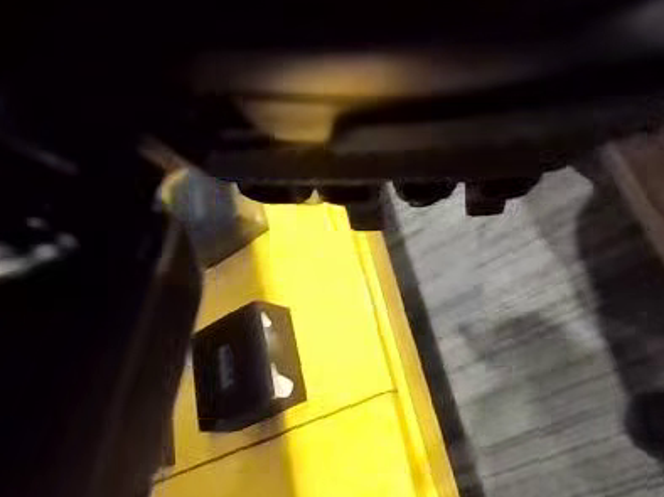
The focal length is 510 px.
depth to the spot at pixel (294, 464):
492 mm
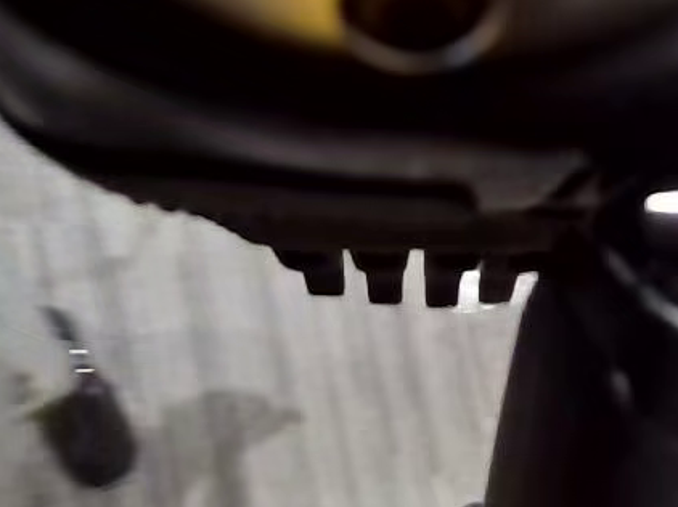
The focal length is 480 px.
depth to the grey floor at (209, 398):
604 mm
